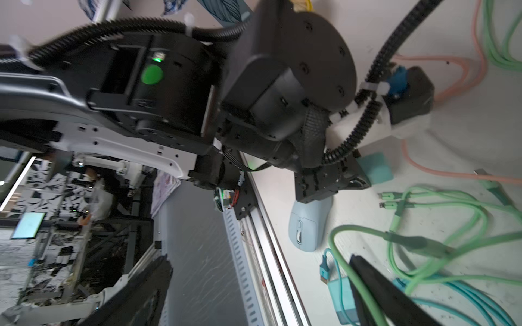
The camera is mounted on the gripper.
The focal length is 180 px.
the plug at column 323, row 267 from fingertips, gripper axes: Right by 9.3 cm, then down by 16.4 cm, then forward by 11.4 cm.
